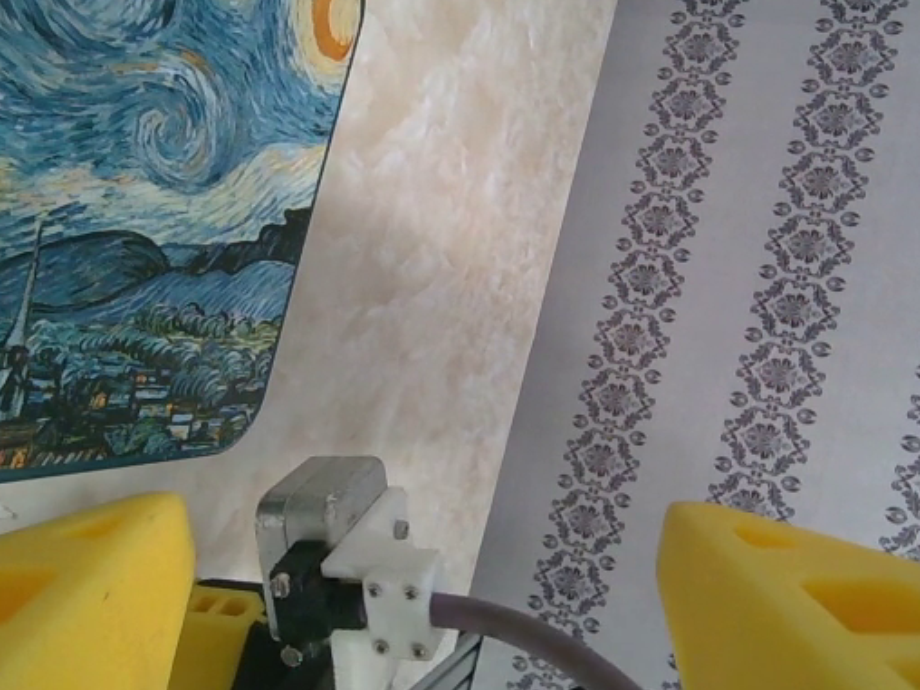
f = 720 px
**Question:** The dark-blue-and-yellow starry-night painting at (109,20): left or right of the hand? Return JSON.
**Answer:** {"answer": "left"}

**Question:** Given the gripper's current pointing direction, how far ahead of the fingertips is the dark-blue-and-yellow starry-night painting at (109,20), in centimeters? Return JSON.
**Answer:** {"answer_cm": 5.9}

